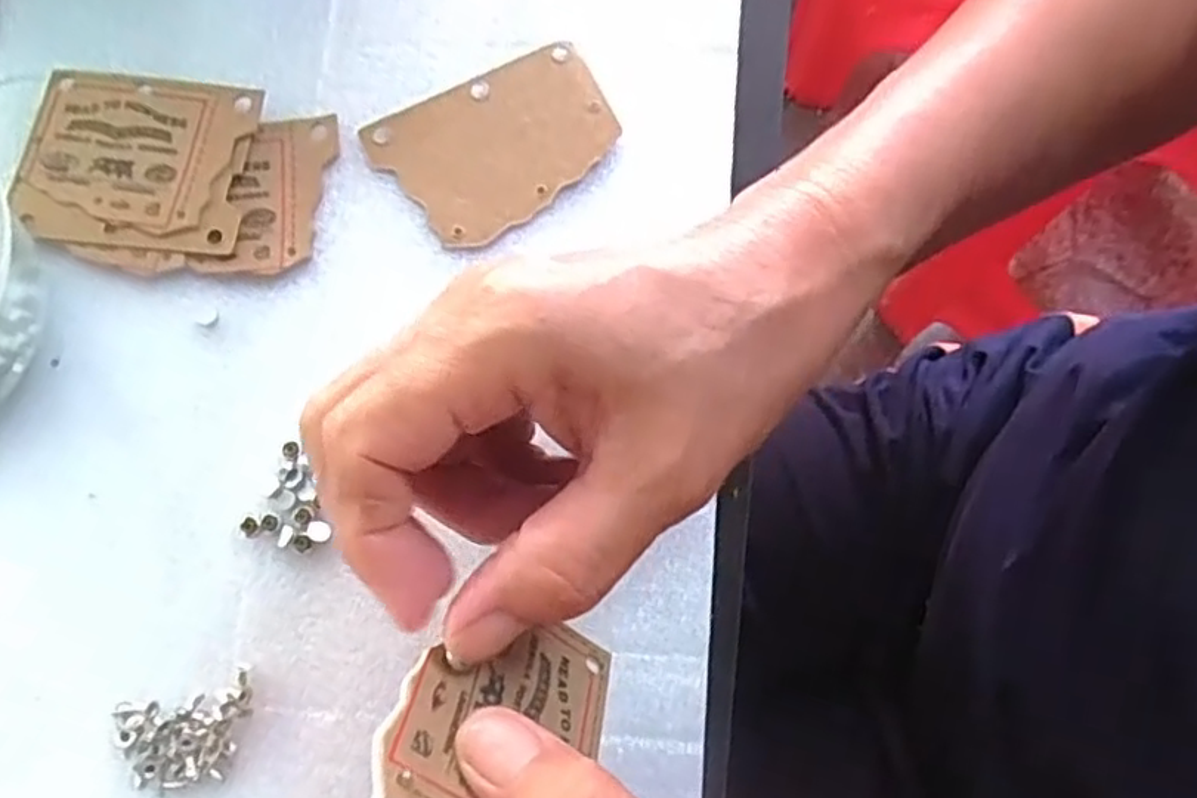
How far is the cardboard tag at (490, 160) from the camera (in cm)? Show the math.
Edges: (376, 171), (587, 66)
Physical size ≈ 7.8 cm
Size in pixels = √((587 - 376)² + (171 - 66)²) = 236 px
Focal length ≈ 860 px
Depth = focal length × physical size / size in pixels = 860 × 7.8 / 236 = 28.4 cm
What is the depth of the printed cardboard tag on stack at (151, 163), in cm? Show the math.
Edges: (19, 162), (244, 160)
Physical size ≈ 7.6 cm
Size in pixels = √((244 - 19)² + (162 - 160)²) = 225 px
Depth = focal length × physical size / size in pixels = 860 × 7.6 / 225 = 29.0 cm
